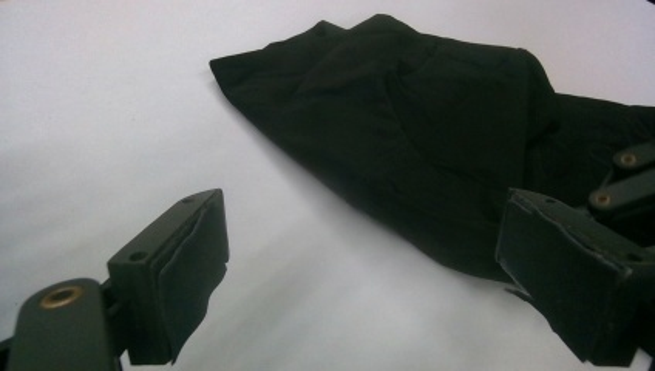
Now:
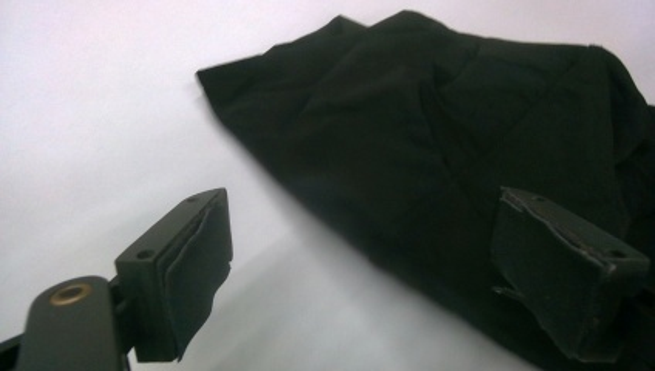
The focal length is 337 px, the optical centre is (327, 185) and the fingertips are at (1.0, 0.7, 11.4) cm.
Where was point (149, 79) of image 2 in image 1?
[167, 67]
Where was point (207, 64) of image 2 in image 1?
[216, 56]
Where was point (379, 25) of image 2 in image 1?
[356, 28]
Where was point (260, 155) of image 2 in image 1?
[260, 127]
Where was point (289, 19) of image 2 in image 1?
[281, 22]
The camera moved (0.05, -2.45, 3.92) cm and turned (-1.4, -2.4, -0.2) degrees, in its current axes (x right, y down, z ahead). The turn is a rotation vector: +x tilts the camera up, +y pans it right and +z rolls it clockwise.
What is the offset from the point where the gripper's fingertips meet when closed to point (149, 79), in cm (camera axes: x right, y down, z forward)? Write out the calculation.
Same point in image 1: (167, 67)
Lens distortion: small
Corrected for the turn = (167, 67) rotated by (1.4, 2.4, 0.2) degrees = (183, 59)
Shift in x = 183 − 149 = 34 px
Pixels from centre = 183 − 327 = -144 px
Depth = (focal length × move right − pixels from centre × move ahead) / shift = (337 × 0.05 − (-144) × 3.92) / 34 = (16.85 − (-564.48)) / 34 = 581.33 / 34 = 17.1 cm
Right of the camera ≈ -9.2 cm
Down from the camera ≈ -5.4 cm
From the fingertips = (right, down, depth) − fingertips = (-9.2, -5.4, 17.1) − (1.0, 0.7, 11.4) = (-10.2, -6.1, 5.7) cm
Between the fingers? no
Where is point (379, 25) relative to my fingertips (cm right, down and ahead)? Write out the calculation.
Same point in image 1: (356, 28)
Lens distortion: small
Corrected for the turn = (356, 28) rotated by (1.4, 2.4, 0.2) degrees = (371, 17)
Shift in x = 371 − 379 = -8 px, too small to triangulate
Depth by eye ≈ 21.3 cm
Right of the camera = (x − centre x) × depth / focal length = (379 − 327) × 21.3 / 337 = 3.3 cm
Down from the camera = (y − centre y) × depth / focal length = (25 − 185) × 21.3 / 337 = -10.1 cm
From the fingertips = (right, down, depth) − fingertips = (3.3, -10.1, 21.3) − (1.0, 0.7, 11.4) = (2.3, -10.8, 9.9) cm
Between the fingers? no
